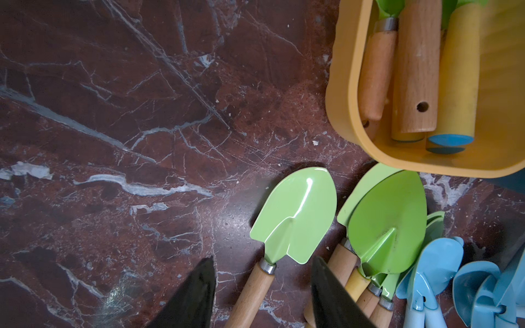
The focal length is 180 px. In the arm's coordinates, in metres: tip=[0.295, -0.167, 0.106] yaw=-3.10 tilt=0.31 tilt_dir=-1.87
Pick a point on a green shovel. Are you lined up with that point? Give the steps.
Green shovel: at (294, 220)
Where the gripper would land: (251, 196)
Offset right in the image ≈ 0.044 m
Offset up in the image ≈ -0.025 m
Image right, in the arm's axes = (cos(yaw), sin(yaw)) = (cos(-3.10), sin(-3.10)) = (-0.999, -0.042)
Image up, in the arm's axes = (-sin(yaw), cos(yaw)) = (0.042, -0.999)
Move = offset right * image right + offset up * image up = 0.044 * (-0.999, -0.042) + (-0.025) * (0.042, -0.999) = (-0.045, 0.023) m
Target = tip + move = (0.295, -0.167) + (-0.045, 0.023) = (0.250, -0.144) m
Length of the move = sqrt((-0.045)^2 + 0.023^2) = 0.051 m
Lined up (within 0.02 m)? 0.051 >= 0.02, so no
